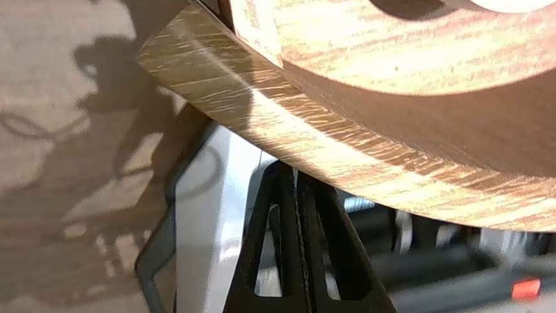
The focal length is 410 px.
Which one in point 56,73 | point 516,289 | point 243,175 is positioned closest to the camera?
point 516,289

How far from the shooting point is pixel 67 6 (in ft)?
2.11

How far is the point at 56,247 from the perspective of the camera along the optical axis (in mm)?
760

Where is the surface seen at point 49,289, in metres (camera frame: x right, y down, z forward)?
(-0.451, 0.262, 0.788)

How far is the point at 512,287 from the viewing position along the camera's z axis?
31.0 cm

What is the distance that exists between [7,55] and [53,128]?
13.0cm

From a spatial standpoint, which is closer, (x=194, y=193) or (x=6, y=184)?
(x=194, y=193)

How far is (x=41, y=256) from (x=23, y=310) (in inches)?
5.42

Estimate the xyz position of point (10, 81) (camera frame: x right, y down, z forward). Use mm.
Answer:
(-429, -121, 657)

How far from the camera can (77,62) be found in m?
0.67

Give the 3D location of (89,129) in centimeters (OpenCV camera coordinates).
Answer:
(-32.1, -4.6, 70.0)

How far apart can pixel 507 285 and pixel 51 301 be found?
816 mm

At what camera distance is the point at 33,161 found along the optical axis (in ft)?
2.30

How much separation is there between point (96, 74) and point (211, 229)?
1.167ft

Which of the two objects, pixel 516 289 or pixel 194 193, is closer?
pixel 516 289

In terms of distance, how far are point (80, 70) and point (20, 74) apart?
94 millimetres

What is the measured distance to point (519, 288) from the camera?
306mm

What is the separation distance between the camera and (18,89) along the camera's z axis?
662mm

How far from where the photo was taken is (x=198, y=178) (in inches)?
18.93

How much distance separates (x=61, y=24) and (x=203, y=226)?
0.41m

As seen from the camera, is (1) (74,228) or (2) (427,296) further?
(1) (74,228)

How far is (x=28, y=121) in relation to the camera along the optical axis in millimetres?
679

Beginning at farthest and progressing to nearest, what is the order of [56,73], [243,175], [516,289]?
1. [56,73]
2. [243,175]
3. [516,289]
